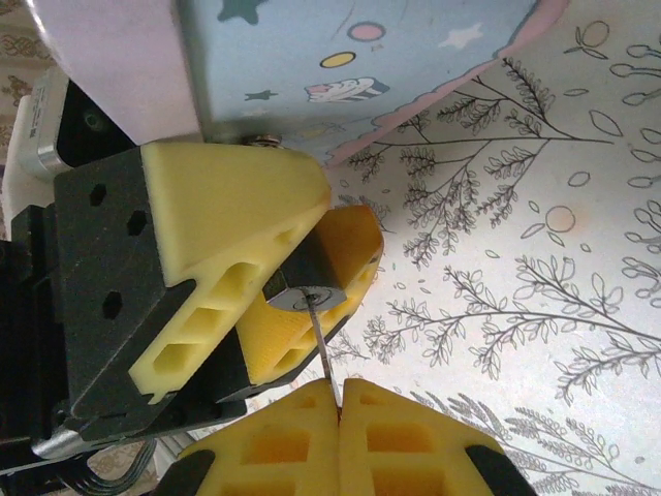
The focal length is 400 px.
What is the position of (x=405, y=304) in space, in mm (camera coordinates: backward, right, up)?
(-191, 34, -27)

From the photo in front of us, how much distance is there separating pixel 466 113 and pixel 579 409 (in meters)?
0.112

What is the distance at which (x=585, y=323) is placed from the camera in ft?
0.428

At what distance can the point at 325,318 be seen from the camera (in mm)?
129

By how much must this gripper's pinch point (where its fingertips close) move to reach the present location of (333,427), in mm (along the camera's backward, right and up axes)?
(24, -1, 5)

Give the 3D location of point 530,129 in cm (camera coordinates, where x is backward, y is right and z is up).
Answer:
(-13.4, 6.6, 4.0)

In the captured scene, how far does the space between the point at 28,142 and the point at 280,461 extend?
0.131 metres

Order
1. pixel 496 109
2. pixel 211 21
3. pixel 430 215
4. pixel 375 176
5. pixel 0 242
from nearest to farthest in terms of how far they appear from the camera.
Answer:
1. pixel 211 21
2. pixel 0 242
3. pixel 496 109
4. pixel 430 215
5. pixel 375 176

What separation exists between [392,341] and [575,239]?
0.100m

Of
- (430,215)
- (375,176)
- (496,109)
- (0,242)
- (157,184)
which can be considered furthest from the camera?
(375,176)

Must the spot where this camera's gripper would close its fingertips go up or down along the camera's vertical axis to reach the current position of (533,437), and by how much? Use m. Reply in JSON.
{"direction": "down", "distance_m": 0.036}

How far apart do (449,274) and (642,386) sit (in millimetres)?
73

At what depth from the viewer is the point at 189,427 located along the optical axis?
12.5cm

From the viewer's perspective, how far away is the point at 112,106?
0.074 m

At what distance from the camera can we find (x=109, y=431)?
0.308ft

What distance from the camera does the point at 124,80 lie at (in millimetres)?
68

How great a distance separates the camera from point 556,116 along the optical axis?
12.7 cm

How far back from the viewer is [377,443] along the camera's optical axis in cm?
7.2

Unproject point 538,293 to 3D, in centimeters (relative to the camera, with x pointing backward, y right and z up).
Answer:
(-14.1, 7.2, -1.6)

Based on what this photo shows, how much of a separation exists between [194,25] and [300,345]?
0.313 feet

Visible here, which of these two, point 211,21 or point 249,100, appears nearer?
point 211,21

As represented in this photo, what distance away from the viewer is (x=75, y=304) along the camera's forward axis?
0.087 meters

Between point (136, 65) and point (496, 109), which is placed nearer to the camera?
point (136, 65)

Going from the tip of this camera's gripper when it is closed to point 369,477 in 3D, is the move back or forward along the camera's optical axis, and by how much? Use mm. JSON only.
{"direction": "back", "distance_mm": 36}

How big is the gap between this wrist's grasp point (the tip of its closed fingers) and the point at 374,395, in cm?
1.5

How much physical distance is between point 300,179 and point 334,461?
57 mm

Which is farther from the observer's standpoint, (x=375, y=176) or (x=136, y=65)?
(x=375, y=176)
